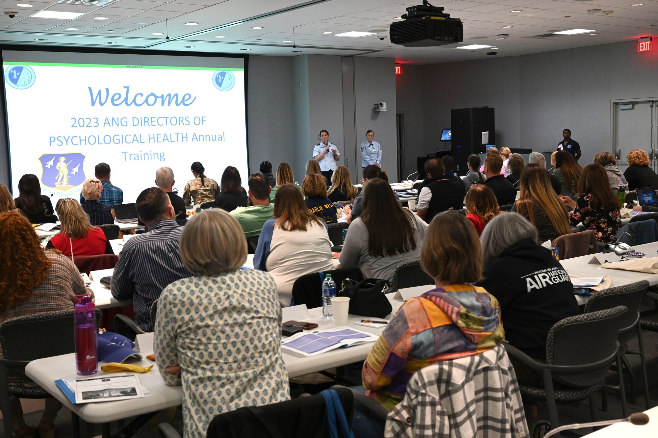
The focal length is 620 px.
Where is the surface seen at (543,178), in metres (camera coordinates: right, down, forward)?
(1.66, -0.31, 4.81)

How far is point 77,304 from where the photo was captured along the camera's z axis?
214 cm

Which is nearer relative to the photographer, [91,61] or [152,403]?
[152,403]

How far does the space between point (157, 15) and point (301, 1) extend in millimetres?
2105

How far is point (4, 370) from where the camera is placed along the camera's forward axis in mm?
2629

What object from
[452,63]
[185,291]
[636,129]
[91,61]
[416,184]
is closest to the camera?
[185,291]

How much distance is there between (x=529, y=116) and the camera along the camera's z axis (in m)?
15.4

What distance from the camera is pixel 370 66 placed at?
1463cm

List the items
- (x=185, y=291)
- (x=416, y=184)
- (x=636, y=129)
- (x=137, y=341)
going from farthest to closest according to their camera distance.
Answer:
1. (x=636, y=129)
2. (x=416, y=184)
3. (x=137, y=341)
4. (x=185, y=291)

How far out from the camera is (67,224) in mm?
4184

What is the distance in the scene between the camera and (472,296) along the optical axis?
1977 millimetres

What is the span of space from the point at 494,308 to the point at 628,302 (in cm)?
129

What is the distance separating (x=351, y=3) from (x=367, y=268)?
5.43 meters

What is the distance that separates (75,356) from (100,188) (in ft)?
13.9

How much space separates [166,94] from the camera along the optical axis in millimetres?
12133

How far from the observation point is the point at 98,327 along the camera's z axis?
2.86m

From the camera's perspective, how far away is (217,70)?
12.9 meters

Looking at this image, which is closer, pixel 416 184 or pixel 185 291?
pixel 185 291

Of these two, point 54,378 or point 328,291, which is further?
point 328,291

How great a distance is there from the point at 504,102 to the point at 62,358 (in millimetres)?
14950

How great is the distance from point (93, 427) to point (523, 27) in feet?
32.6

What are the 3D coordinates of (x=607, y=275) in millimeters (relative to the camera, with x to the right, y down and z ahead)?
(1601, 323, 3572)

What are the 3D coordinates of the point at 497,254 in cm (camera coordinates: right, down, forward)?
(73, 15, 268)
